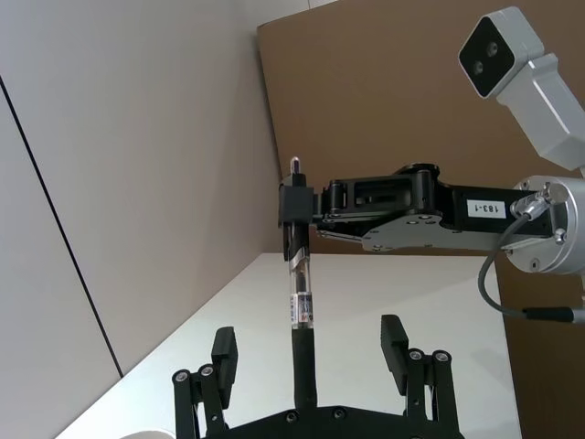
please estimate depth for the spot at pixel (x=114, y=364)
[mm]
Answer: roughly 457 mm
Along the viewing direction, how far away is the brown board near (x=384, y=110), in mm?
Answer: roughly 668 mm
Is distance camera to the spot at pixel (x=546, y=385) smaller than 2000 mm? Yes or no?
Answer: yes
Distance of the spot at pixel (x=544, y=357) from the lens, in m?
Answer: roughly 0.693 m
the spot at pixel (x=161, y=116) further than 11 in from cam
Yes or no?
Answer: yes
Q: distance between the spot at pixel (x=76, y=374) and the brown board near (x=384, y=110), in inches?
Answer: roughly 24.6 in
